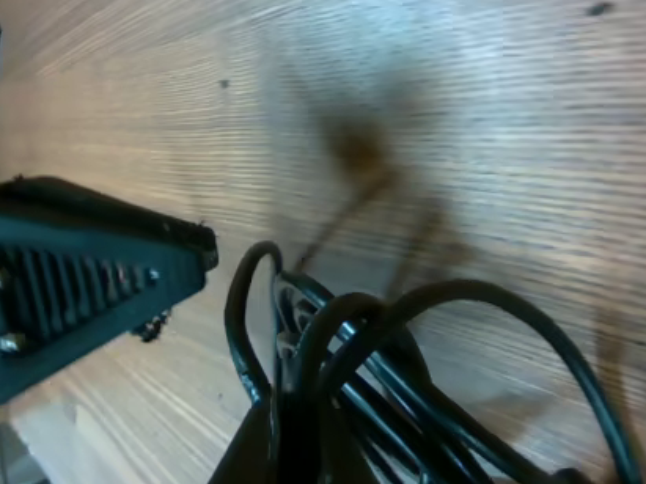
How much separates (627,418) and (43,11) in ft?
1.668

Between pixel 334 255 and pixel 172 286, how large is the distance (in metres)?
0.084

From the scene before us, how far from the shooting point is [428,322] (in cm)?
19.6

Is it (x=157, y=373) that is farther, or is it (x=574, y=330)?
(x=157, y=373)

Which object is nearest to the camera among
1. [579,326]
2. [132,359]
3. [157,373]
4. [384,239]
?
[579,326]

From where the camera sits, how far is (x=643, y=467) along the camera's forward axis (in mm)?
151

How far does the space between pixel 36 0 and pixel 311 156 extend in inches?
14.80

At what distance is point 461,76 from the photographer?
0.172 m

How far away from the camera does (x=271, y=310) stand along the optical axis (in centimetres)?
26.0

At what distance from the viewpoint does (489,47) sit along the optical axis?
164 mm

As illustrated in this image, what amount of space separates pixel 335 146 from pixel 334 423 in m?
0.152

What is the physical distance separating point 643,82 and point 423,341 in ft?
0.365

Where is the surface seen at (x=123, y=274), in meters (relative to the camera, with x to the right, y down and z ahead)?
(-0.063, 0.010, 0.157)

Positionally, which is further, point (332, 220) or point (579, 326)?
point (332, 220)

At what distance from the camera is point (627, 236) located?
145 mm

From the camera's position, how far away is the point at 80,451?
540mm

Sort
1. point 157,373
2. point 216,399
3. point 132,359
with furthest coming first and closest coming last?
point 132,359, point 157,373, point 216,399

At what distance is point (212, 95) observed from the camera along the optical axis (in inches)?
10.70

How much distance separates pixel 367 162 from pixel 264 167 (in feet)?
0.212

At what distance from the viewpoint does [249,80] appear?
25.0cm

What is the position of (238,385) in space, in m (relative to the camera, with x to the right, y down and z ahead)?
(-0.050, 0.084, 0.296)

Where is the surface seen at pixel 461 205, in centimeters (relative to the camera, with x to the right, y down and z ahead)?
(4.8, -1.3, 17.9)

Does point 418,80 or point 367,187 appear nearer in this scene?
point 418,80
